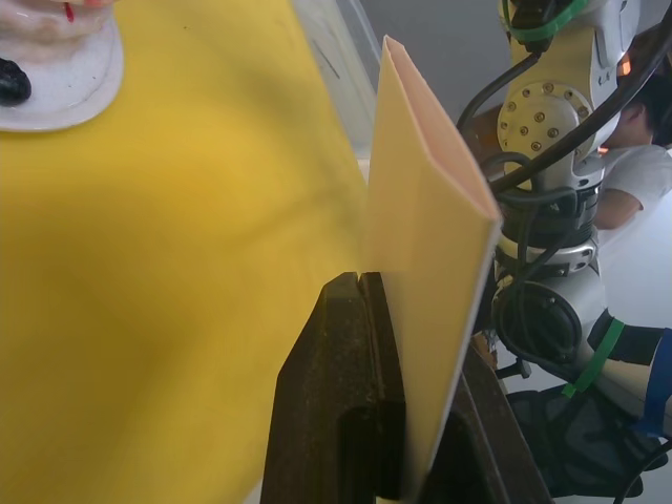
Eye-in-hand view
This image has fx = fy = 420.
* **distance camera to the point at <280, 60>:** 310 mm
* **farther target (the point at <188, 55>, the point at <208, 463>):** the point at <188, 55>
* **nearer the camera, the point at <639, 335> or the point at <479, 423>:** the point at <479, 423>
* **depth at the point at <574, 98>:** 222 mm
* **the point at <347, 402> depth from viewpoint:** 56 mm
